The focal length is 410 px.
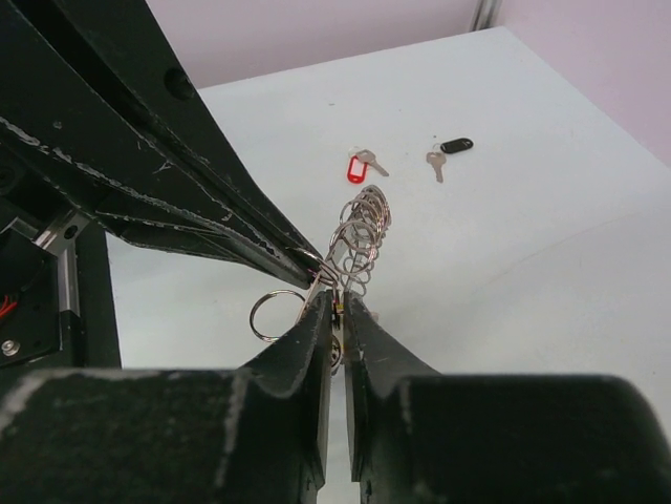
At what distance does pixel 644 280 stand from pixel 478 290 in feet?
0.615

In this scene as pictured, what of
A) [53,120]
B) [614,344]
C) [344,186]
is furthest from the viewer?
[344,186]

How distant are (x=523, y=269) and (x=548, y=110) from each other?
296mm

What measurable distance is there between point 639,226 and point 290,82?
0.509 m

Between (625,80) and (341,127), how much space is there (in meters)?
0.398

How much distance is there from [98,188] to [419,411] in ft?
0.468

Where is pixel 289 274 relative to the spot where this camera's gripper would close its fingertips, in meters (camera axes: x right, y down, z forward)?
(-0.018, -0.010, 0.004)

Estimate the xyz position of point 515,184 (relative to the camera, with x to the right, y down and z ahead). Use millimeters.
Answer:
(223, -90, 520)

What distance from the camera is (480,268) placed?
0.450 m

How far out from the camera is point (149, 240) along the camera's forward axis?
16.5 centimetres

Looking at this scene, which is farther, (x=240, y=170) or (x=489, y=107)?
(x=489, y=107)

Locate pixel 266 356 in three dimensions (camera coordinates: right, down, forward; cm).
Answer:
(-1.6, 2.2, 8.9)

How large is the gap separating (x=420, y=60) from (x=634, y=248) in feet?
1.388

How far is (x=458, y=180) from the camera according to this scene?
0.521 meters

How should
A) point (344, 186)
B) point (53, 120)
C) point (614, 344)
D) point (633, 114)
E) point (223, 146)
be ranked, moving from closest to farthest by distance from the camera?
point (53, 120) → point (223, 146) → point (614, 344) → point (344, 186) → point (633, 114)

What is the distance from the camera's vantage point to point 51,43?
0.097 m

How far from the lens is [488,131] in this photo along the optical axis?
0.574 metres

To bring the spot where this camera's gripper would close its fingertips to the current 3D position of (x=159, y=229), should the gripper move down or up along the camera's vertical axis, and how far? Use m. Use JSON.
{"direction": "up", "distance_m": 0.027}

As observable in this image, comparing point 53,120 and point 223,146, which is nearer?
point 53,120

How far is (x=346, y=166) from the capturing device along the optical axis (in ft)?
1.735

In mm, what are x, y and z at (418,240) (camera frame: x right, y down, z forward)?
(89, -16, 468)

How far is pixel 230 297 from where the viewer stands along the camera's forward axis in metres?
0.422

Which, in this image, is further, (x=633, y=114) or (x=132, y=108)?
(x=633, y=114)

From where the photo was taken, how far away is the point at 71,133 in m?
0.102

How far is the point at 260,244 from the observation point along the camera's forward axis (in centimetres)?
14.2

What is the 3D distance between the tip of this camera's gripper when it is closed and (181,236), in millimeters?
69

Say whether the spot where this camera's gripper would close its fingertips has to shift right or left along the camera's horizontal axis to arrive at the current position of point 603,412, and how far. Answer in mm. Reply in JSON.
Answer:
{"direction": "right", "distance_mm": 22}
